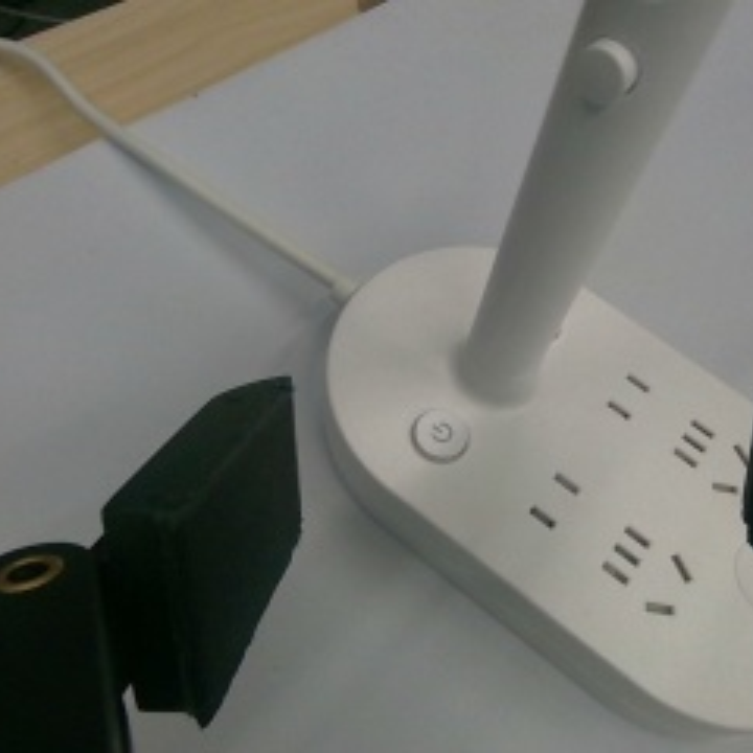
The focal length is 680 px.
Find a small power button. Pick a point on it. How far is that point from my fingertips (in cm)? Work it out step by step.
Where the fingertips would meet: pixel (519, 422), depth: about 11.4 cm
Small power button: pixel (440, 431), depth: about 19.1 cm
Forward = object depth - fingertip depth = 19.1 - 11.4 = 7.7 cm
Right of the fingertips: about -1.5 cm
Down from the fingertips: about 0.8 cm
Distance = sqrt(forward^2 + right^2 + down^2) = sqrt(7.7^2 + (-1.5)^2 + 0.8^2) = 7.9 cm
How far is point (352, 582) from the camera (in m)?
0.198
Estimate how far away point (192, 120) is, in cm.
27.8
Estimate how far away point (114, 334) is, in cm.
22.3
